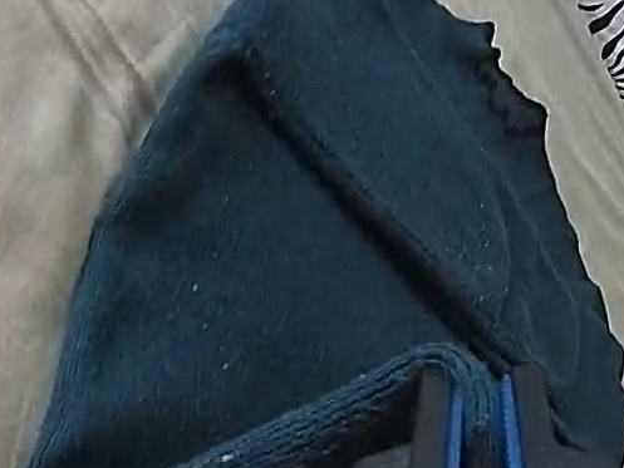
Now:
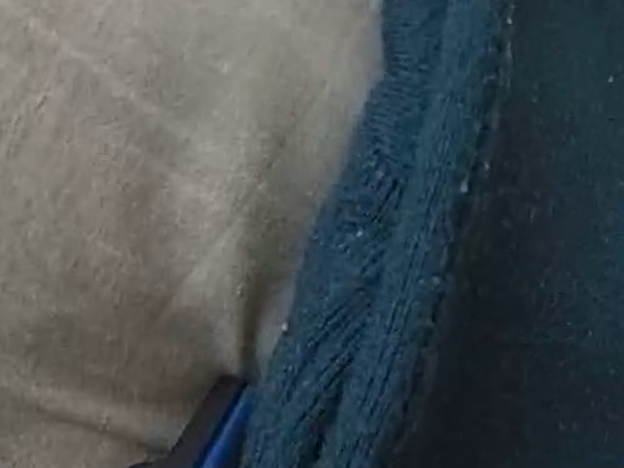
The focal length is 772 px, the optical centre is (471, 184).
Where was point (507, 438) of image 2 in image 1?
[273, 174]
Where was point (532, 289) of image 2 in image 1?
[292, 116]
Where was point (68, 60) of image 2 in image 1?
out of view
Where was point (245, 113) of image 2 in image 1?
out of view
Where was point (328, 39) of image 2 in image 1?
out of view
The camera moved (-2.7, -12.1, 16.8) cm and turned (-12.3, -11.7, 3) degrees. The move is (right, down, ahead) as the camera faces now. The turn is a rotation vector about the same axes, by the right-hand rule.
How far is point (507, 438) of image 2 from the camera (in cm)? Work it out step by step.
In image 1: (273, 174)
Lens distortion: too large to triangulate
Depth ~ 15.0 cm
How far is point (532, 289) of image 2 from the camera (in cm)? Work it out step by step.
In image 1: (292, 116)
Lens distortion: small
Corrected for the turn = (292, 116) rotated by (12.3, 11.7, -3) degrees = (442, -48)
Shift in y = -48 - 289 = -337 px
Pixels from centre = -48 - 184 = -232 px
Depth = (focal length * move down - pixels from centre * move ahead) / shift = (772 * (-12.1) - (-232) * 16.8) / (-337) = (-9341.2 - (-3897.6)) / (-337) = -5443.6 / (-337) = 16.2 cm
